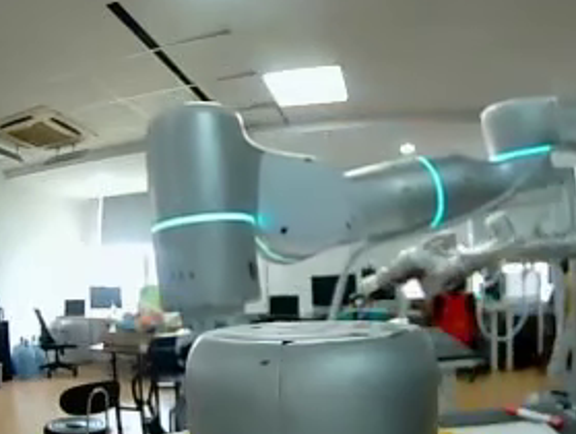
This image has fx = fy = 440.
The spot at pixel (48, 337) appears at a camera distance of 476 centimeters.
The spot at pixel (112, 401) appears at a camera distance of 166 centimeters.
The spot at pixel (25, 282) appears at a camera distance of 485 centimeters.
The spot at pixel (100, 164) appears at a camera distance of 475 centimeters.
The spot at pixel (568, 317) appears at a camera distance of 195 centimeters.
